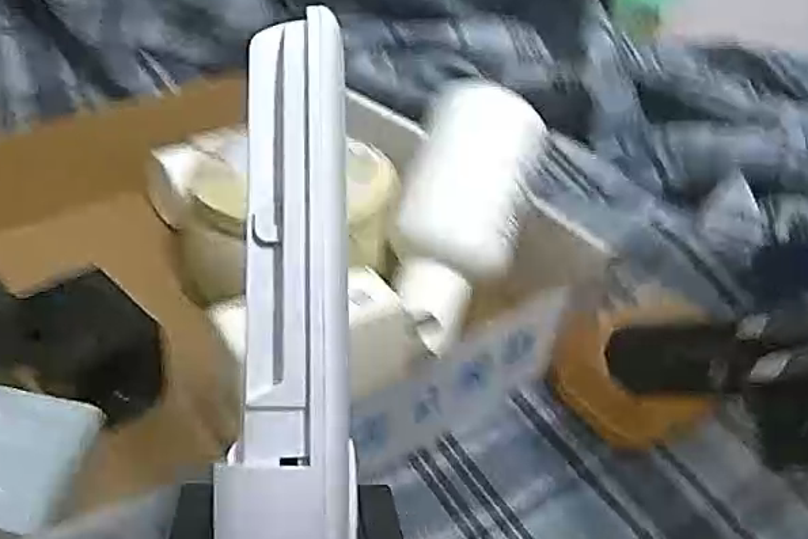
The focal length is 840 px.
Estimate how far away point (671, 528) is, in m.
0.208
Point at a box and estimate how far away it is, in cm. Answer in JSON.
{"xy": [46, 201], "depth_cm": 32.2}
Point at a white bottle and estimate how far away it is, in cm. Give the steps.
Position in the image: (454, 231)
Endpoints: (401, 201), (516, 234)
Apparent size = sqrt((516 - 401)^2 + (234 - 201)^2) = 120 px
Actual size: about 3.7 cm
Distance = focal length * actual size / apparent size = 840 * 3.7 / 120 = 25.9 cm
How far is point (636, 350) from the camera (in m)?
0.191
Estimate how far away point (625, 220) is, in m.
0.311
